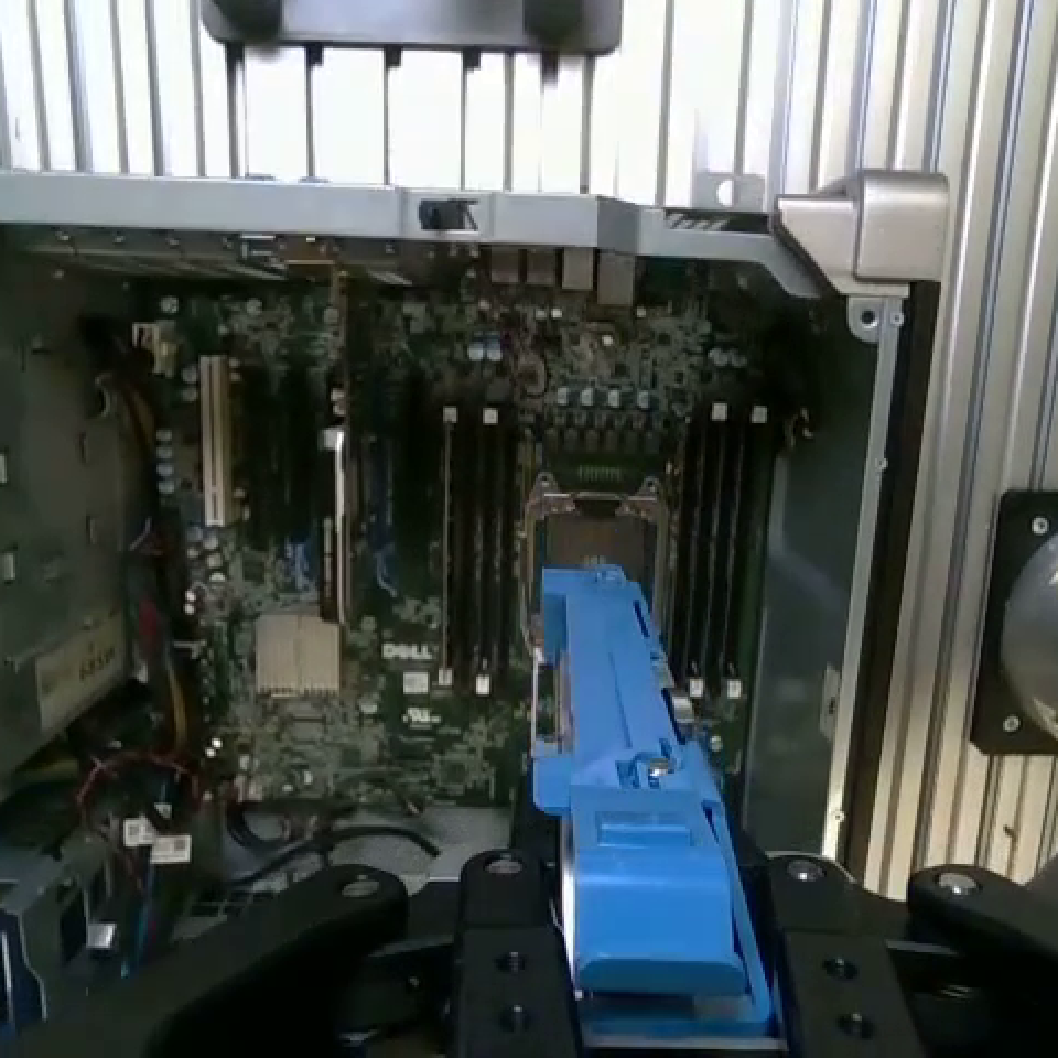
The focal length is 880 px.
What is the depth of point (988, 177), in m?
0.453
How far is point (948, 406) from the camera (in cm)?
48.5
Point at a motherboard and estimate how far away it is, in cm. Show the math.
Position in the image: (384, 450)
Opposite edges: (179, 543), (765, 532)
Apparent size = √((765 − 179)² + (543 − 532)²) = 586 px
Actual size ≈ 31.5 cm
Distance = focal length × actual size / apparent size = 880 × 31.5 / 586 = 47.3 cm
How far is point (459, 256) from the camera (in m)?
0.410
